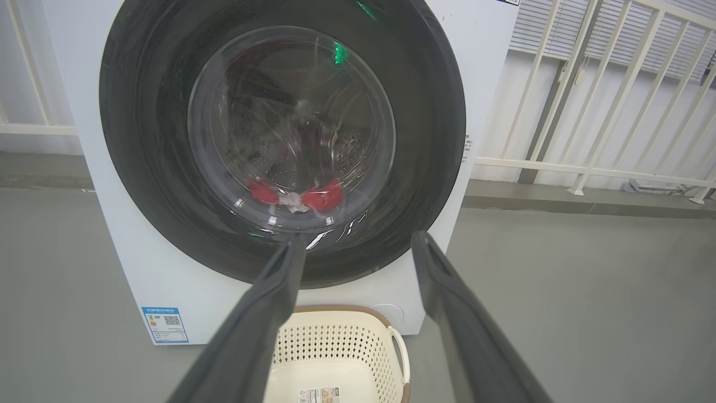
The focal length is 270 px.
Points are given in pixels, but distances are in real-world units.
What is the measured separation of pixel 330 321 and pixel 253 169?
1.145 feet

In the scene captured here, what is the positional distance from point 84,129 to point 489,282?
1078mm

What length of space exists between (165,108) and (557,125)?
188.5cm

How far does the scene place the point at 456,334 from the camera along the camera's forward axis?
0.215ft

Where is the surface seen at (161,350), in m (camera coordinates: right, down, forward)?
(-0.443, 0.299, 0.597)

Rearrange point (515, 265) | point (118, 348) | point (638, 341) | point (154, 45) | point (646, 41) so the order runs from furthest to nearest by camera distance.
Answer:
point (646, 41) → point (515, 265) → point (638, 341) → point (118, 348) → point (154, 45)

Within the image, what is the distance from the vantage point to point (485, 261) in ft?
3.463

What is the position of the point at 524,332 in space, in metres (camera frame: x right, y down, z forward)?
(0.468, 0.325, 0.761)

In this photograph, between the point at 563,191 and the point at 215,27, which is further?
the point at 563,191

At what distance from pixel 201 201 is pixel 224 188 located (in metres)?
0.044

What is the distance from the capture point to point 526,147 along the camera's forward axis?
163.3cm

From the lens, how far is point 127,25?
0.290 meters

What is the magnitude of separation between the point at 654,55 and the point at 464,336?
7.127ft

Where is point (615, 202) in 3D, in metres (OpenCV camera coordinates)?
(1.517, -0.091, 1.557)

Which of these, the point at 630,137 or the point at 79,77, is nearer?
the point at 79,77

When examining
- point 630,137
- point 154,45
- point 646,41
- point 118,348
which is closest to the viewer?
point 154,45

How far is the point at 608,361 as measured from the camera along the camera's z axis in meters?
0.697

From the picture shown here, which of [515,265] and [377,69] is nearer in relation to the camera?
[377,69]

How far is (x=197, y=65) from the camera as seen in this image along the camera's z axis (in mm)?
342

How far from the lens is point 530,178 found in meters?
1.779

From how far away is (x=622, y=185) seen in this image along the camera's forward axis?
1723 mm

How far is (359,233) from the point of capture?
18.53 inches

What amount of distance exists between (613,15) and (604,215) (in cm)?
105.3
